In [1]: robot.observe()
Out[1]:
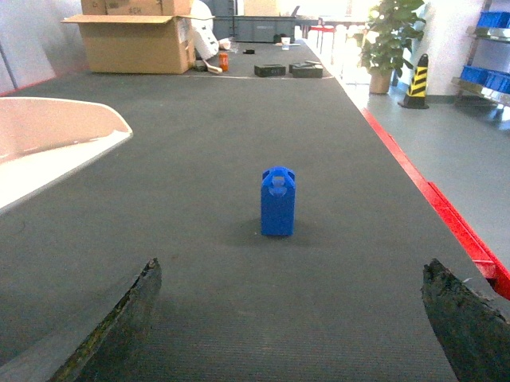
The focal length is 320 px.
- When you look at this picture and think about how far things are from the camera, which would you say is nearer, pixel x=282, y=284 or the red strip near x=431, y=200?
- pixel x=282, y=284
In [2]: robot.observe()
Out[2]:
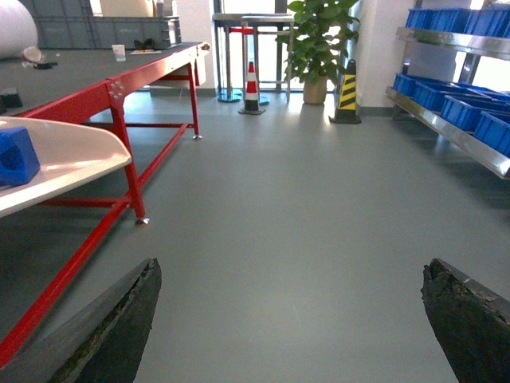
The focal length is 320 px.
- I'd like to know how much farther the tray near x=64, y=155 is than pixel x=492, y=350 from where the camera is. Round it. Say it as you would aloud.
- twenty-five centimetres
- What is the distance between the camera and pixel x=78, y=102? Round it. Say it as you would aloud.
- one hundred seventeen centimetres
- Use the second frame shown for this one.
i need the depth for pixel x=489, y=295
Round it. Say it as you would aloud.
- eight centimetres
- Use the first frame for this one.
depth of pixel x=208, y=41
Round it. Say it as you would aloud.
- one hundred ninety-nine centimetres
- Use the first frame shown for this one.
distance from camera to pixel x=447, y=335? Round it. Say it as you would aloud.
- nine centimetres
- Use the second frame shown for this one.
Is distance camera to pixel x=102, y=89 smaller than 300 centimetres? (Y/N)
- Y
